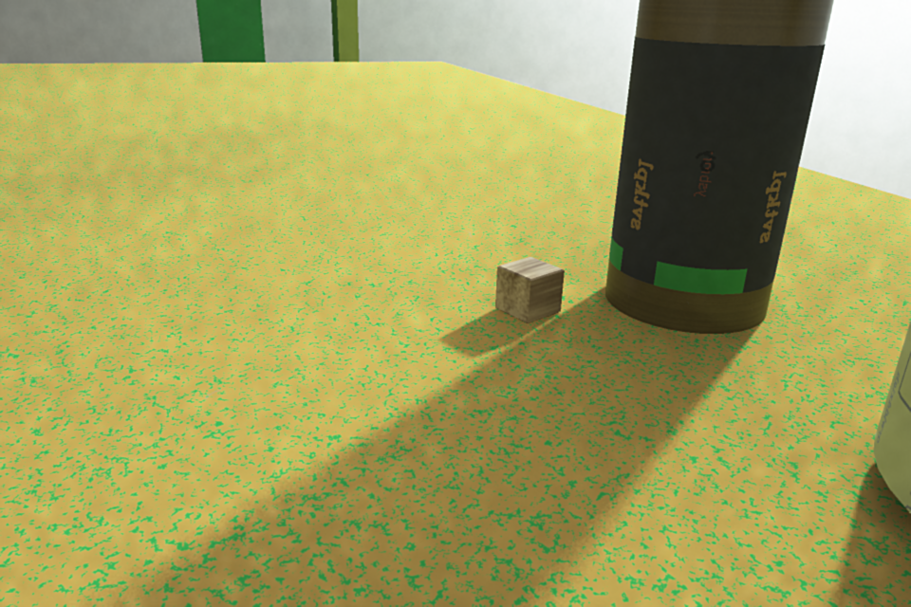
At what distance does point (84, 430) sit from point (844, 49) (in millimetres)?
2532

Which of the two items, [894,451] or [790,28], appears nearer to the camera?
[894,451]

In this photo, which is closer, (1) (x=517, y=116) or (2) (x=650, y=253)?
(2) (x=650, y=253)

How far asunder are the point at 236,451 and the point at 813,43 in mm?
203

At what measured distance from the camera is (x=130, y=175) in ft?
1.417

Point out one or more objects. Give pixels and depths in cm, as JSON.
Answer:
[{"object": "cube", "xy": [529, 289], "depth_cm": 24.5}]

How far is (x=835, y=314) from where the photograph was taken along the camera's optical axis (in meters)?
0.264

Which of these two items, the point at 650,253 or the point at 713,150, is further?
the point at 650,253

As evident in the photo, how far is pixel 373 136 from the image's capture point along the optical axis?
22.46 inches

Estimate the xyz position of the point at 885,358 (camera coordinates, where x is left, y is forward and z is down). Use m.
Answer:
(-0.140, 0.232, 0.018)

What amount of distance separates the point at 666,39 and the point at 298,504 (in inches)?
6.80

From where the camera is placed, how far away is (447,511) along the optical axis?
15.8 cm

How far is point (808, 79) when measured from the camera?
0.717 ft

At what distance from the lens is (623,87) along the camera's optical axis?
7.751 ft

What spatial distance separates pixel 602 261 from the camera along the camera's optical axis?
31.1 cm

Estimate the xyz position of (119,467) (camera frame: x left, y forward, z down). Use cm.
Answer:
(8.1, 17.0, 3.9)

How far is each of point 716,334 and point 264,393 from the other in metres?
0.152

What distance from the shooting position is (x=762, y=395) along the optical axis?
20.8 centimetres
